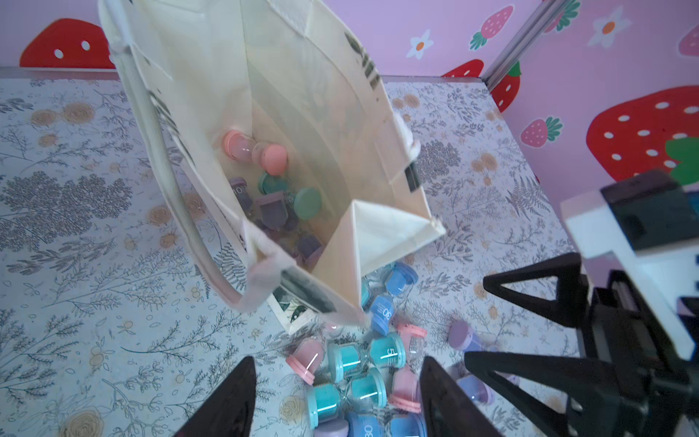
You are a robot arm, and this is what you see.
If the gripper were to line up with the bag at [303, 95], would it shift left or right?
Going by the photo, left.
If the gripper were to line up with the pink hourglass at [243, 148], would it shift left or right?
Going by the photo, left.
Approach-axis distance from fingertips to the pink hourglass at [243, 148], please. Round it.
Looks like 33 centimetres.
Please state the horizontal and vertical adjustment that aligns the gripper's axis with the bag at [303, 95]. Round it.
Shift 4 centimetres to the left and 9 centimetres up.
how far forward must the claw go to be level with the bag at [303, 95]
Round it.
I'd say 23 centimetres.
